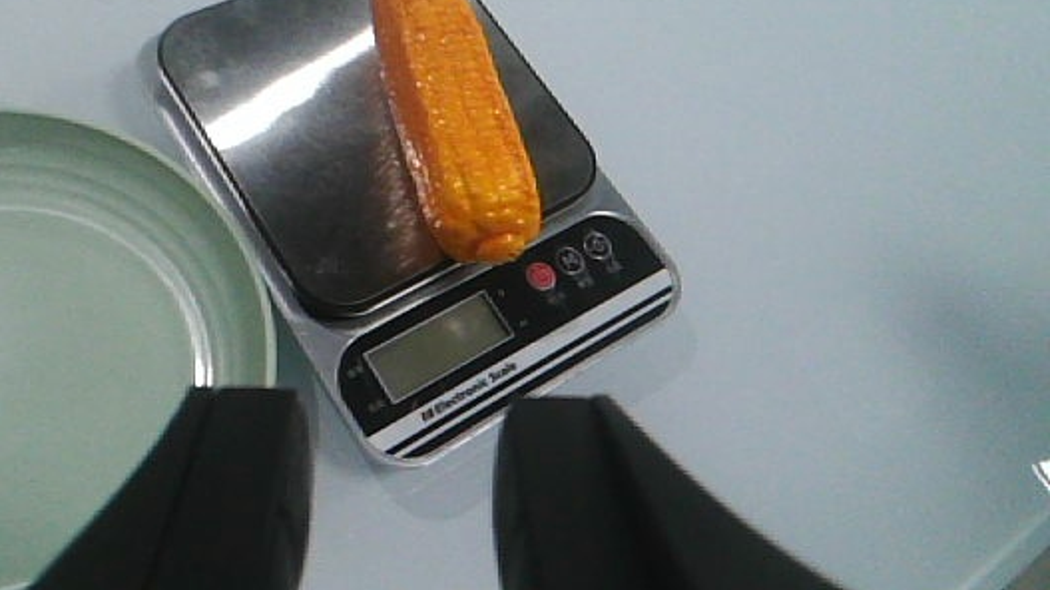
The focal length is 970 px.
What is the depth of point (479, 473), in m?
0.359
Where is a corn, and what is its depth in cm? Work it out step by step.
Position in the image: (467, 162)
Opposite edges: (396, 121), (501, 86)
Size in the image = √((501 - 396)² + (121 - 86)²) = 111 px
True size ≈ 4.1 cm
Distance from the camera = focal length × true size / size in the image = 970 × 4.1 / 111 = 35.8 cm
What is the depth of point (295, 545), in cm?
9.6
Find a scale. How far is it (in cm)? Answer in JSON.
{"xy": [423, 341], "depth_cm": 35.6}
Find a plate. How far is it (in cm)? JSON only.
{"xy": [6, 288], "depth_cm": 35.5}
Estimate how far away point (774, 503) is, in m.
0.374
